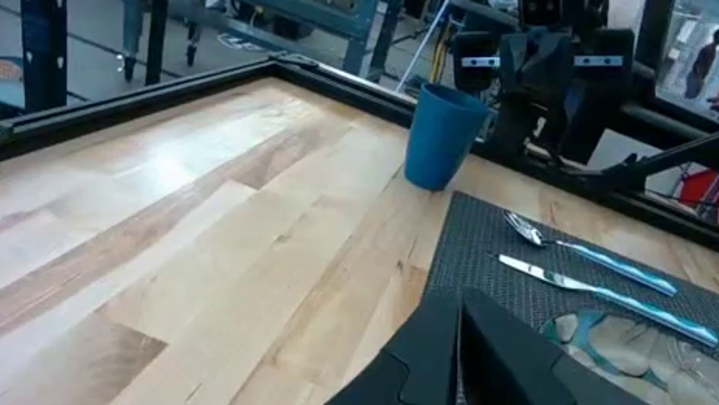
Query: What's the depth to the point at (451, 280)?
Result: 0.410 metres
Query: the point at (64, 263) further from lens than the point at (670, 123)
Write 1 for yes and 0 for no.
Result: 0
Query: distance camera the point at (254, 72)
Result: 0.748 metres
Query: dist the point at (189, 3) to the point at (368, 182)?
Result: 3.281 metres
Query: Between the point at (189, 3) and the point at (527, 242), which is at greater depth?
Result: The point at (189, 3)
Query: Depth to the point at (368, 182), please.
Result: 0.524 metres
Query: What's the straight distance from the point at (451, 280) over to the point at (527, 242)?
Result: 0.144 metres
